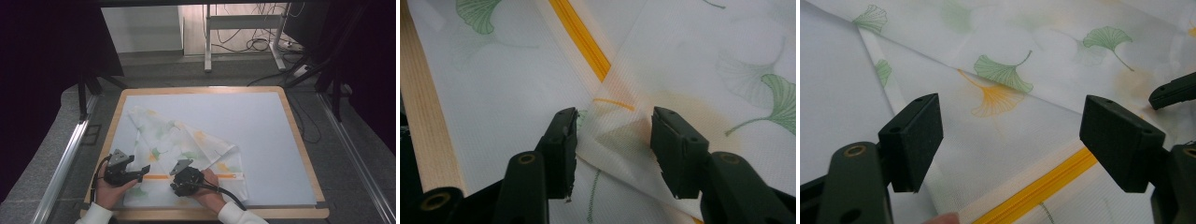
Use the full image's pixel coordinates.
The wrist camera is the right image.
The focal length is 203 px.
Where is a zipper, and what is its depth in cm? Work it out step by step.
Position in the image: (1043, 186)
Endpoints: (1030, 185), (1041, 202)
Size in pixels = sqrt((1041 - 1030)^2 + (202 - 185)^2) = 20 px
Physical size: about 1.2 cm
Depth = focal length * physical size / size in pixels = 203 * 1.2 / 20 = 12.2 cm
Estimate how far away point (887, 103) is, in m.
0.15
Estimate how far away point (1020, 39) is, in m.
0.19
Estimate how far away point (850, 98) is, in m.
0.15
